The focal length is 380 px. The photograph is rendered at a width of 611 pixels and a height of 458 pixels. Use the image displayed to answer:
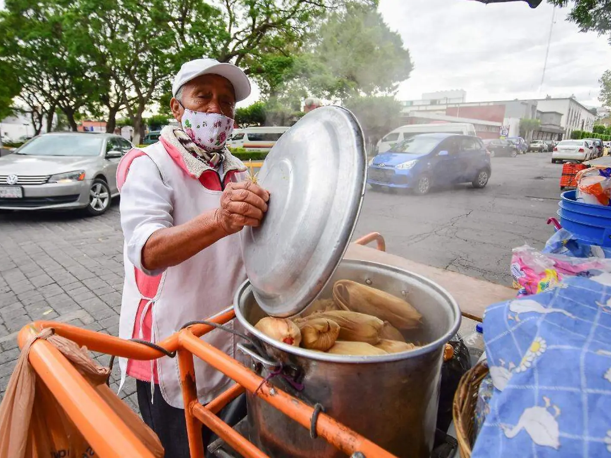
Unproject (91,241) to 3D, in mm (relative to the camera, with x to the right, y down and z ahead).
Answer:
(-3252, 193, 5552)

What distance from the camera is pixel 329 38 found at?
1373 cm

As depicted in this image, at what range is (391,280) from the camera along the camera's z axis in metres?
1.38

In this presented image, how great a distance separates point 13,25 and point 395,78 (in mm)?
16691

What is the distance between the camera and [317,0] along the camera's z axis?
15.0 metres

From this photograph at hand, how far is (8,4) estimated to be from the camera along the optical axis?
15.1 metres

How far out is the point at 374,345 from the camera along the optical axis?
1133 mm

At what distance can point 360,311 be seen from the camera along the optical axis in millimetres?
1270

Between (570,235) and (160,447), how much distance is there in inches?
74.6

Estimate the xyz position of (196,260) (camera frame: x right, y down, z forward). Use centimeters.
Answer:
(-41, 12, 141)

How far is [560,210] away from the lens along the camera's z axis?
2.08 m

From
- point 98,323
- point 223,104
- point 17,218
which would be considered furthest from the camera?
point 17,218

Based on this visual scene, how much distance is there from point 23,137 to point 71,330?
41557 mm

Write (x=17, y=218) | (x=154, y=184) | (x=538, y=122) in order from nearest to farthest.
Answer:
(x=154, y=184) < (x=17, y=218) < (x=538, y=122)

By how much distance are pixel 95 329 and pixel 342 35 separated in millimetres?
12057

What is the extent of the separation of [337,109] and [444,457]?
3.21 ft

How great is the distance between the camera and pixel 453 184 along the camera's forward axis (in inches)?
454

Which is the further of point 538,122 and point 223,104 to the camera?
point 538,122

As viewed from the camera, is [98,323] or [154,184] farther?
[98,323]

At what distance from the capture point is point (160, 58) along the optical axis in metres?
15.5

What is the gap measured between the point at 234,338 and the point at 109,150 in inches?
300

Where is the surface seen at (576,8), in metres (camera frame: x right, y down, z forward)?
(3.55, -2.91, 5.28)

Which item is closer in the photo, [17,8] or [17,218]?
[17,218]
